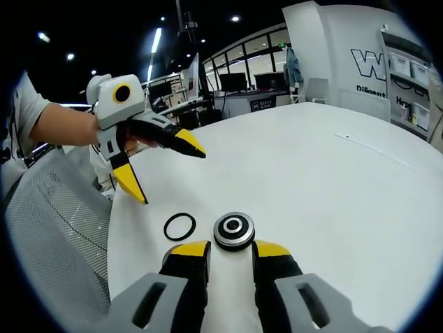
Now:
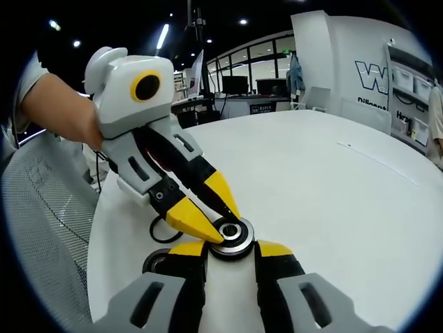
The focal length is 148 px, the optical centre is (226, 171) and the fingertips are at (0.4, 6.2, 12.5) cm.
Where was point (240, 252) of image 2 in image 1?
[242, 243]
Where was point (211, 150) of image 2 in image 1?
[213, 151]
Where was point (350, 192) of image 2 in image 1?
[347, 184]
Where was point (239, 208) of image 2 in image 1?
[240, 204]
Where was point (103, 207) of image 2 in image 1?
[118, 212]
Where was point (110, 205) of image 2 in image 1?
[124, 209]
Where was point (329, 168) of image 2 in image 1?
[326, 162]
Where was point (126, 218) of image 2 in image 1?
[142, 220]
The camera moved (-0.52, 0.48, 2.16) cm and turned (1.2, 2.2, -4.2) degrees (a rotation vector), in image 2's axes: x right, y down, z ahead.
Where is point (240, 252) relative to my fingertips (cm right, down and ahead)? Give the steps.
In image 1: (242, 243)
Lens distortion: too large to triangulate
Depth by eye ≈ 10.7 cm
Right of the camera ≈ 1.1 cm
Down from the camera ≈ 6.6 cm
From the fingertips = (right, down, depth) - fingertips = (1.1, 6.6, 10.7) - (0.4, 6.2, 12.5) = (0.7, 0.4, -1.8) cm
Between the fingers? yes
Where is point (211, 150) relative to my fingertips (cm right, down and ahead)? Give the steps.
In image 1: (213, 151)
Lens distortion: small
With the camera's turn undone = (213, 151) rotated by (-1.2, -2.2, 4.2) degrees = (209, 153)
Parallax in y = 153 - 150 = 3 px, too small to triangulate
Depth by eye ≈ 33.1 cm
Right of the camera = (x - centre x) × depth / focal length = (211 - 226) × 33.1 / 148 = -3.4 cm
Down from the camera = (y - centre y) × depth / focal length = (150 - 171) × 33.1 / 148 = -4.7 cm
From the fingertips = (right, down, depth) - fingertips = (-3.4, -4.7, 33.1) - (0.4, 6.2, 12.5) = (-3.8, -10.9, 20.6) cm
Between the fingers? no
